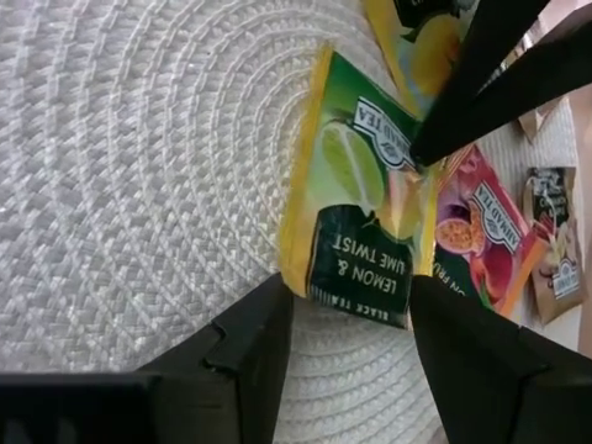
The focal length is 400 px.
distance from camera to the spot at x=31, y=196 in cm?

~7.9 centimetres

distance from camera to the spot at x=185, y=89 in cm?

~9.8 centimetres

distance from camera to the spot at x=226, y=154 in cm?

~10.2 centimetres

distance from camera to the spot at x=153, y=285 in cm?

~9.0 centimetres

